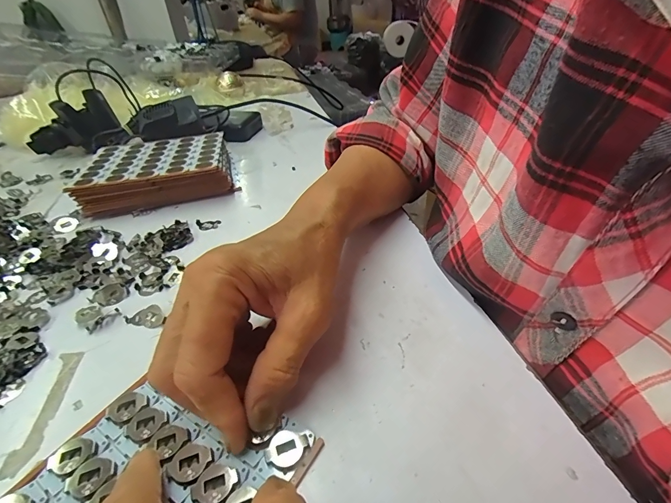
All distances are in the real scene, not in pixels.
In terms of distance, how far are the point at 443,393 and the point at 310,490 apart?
8.6cm

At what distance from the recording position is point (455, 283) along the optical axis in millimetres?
264

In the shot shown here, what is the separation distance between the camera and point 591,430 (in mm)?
186

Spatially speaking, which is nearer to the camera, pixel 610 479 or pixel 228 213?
pixel 610 479

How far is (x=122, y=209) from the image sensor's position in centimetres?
37.4

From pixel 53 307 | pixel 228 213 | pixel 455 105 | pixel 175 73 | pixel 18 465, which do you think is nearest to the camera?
pixel 18 465

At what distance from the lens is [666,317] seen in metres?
0.15

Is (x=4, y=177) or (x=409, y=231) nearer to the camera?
(x=409, y=231)

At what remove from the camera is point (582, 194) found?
15.7 cm

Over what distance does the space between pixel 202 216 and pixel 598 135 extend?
12.89 inches

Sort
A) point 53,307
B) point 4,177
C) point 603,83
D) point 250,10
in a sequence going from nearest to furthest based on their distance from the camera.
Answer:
point 603,83
point 53,307
point 4,177
point 250,10

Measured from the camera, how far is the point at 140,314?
0.26 meters

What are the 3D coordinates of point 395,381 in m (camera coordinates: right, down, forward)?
(0.035, 0.076, 0.207)

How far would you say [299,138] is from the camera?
0.53 metres

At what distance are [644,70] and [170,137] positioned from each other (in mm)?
457

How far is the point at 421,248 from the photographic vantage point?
0.30 meters

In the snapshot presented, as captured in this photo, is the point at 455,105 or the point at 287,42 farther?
the point at 287,42

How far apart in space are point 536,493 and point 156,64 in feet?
2.62

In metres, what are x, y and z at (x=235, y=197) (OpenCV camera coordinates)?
(-0.112, -0.060, 0.398)

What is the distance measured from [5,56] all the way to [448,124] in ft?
2.79

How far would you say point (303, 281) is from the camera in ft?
0.61

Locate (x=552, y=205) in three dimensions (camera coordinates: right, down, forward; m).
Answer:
(0.100, -0.021, 0.165)

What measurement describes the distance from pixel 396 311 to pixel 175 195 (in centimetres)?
27.2
